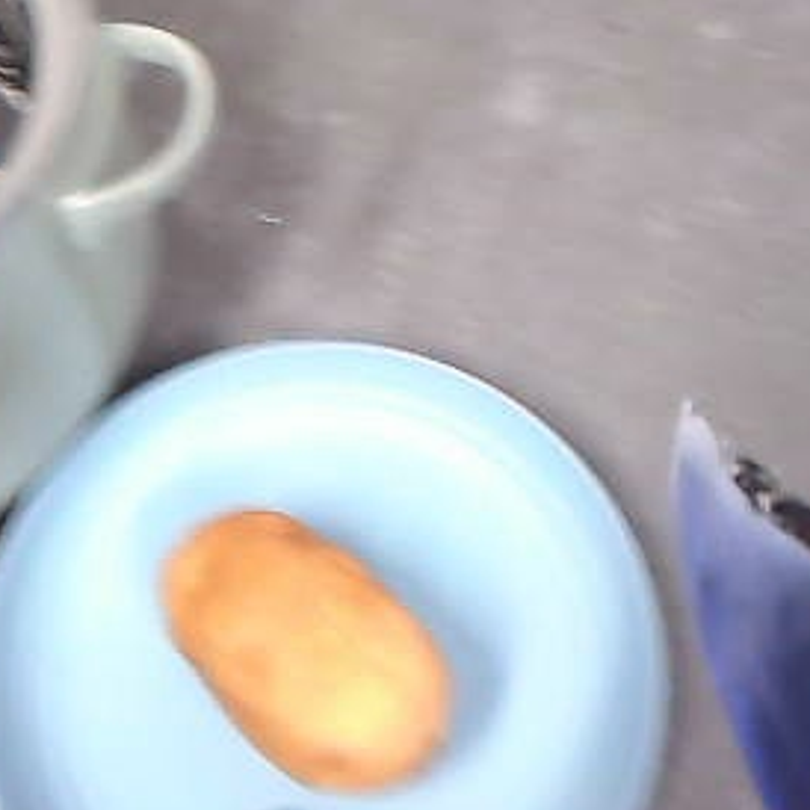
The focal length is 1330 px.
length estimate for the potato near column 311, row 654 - 87mm
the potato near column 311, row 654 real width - 54mm
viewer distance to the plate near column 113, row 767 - 392mm
